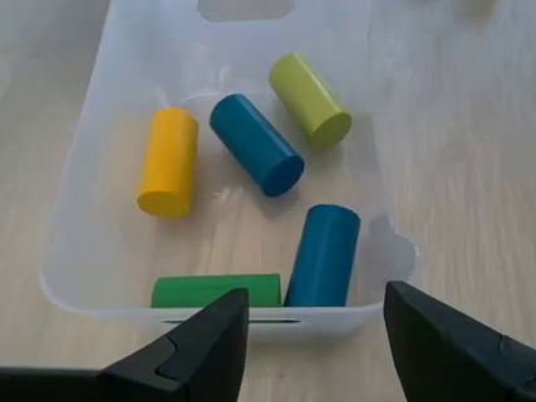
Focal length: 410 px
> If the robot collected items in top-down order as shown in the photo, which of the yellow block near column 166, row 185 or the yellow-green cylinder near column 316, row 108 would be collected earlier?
the yellow-green cylinder
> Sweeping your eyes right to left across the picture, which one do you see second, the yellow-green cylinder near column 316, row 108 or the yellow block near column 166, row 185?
the yellow block
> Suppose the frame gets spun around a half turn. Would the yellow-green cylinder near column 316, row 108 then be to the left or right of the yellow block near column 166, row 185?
left
